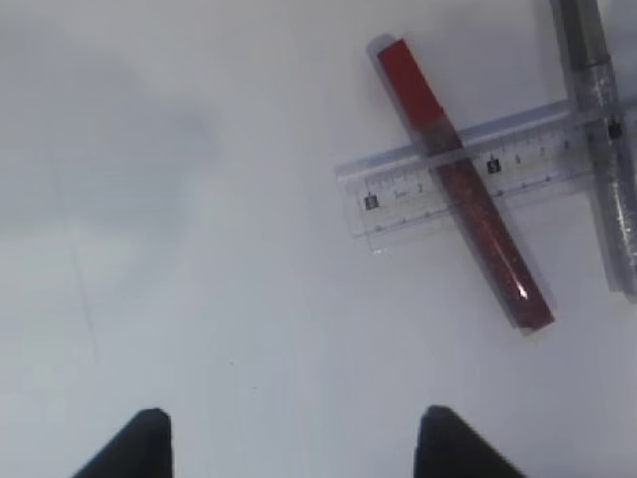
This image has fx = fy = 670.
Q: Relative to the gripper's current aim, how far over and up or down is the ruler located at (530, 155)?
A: 9.6 cm to the right; 2.3 cm up.
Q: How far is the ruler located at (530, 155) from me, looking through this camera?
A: Approximately 26.9 cm.
